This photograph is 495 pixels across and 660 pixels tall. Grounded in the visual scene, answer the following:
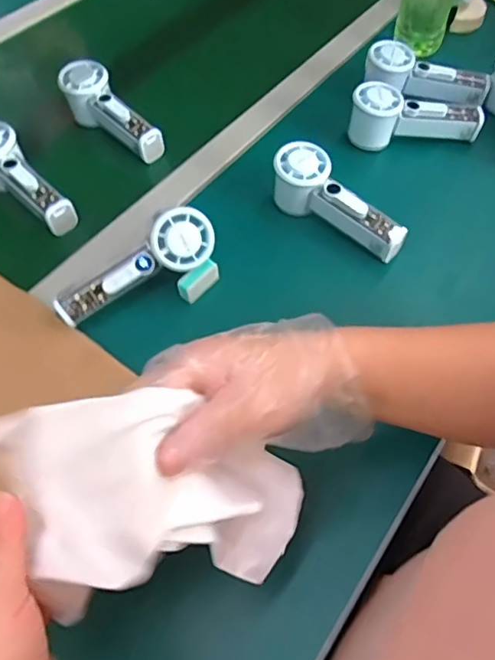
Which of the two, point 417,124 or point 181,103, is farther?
point 181,103

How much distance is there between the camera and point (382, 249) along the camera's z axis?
0.511 meters

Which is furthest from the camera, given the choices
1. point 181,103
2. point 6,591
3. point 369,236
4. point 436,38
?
point 181,103

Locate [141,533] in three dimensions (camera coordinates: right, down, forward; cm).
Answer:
(-5.4, 10.4, 29.7)

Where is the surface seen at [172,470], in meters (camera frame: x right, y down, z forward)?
(-0.039, 0.074, 0.301)

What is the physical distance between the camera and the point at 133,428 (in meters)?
0.300

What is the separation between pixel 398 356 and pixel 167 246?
23.9cm

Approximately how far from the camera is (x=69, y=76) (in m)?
0.621

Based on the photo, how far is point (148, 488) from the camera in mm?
297

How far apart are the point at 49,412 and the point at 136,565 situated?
0.096 metres

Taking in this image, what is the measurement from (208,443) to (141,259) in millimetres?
240

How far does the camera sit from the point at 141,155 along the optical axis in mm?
610

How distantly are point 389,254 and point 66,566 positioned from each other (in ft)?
1.213

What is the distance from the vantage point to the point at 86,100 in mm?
623

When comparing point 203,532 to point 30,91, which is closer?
point 203,532

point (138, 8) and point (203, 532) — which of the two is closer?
point (203, 532)

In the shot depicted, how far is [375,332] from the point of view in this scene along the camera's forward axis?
1.166 feet

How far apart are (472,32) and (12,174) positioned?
654mm

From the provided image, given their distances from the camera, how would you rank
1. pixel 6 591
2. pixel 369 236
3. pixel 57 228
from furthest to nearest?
pixel 57 228
pixel 369 236
pixel 6 591

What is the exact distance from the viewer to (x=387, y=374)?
344 mm

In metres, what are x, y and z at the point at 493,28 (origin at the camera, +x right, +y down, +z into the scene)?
(0.363, -0.444, 0.725)

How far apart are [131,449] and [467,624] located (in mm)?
181

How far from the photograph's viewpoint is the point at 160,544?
0.975 ft
